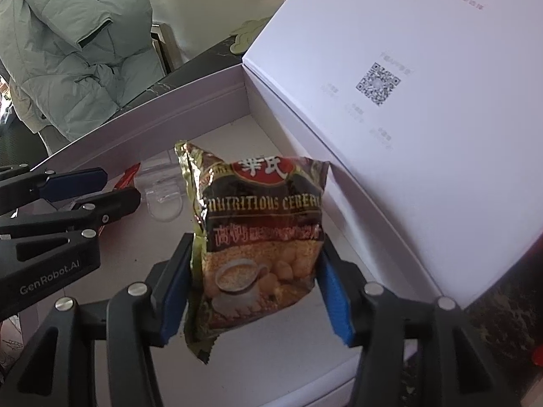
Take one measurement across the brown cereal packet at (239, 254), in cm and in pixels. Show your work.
Real size ~ 4.8 cm
Edge pixels: (192, 252), (316, 259)
Apparent size = sqrt((316 - 192)**2 + (259 - 252)**2) = 124 px
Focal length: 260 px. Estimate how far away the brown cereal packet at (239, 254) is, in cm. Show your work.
Depth = focal length * real size / apparent size = 260 * 4.8 / 124 = 10.1 cm
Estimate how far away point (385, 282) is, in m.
0.131
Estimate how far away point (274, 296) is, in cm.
9.2
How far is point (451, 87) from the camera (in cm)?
9.1
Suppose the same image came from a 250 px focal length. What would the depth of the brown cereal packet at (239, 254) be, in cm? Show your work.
Depth = focal length * real size / apparent size = 250 * 4.8 / 124 = 9.7 cm
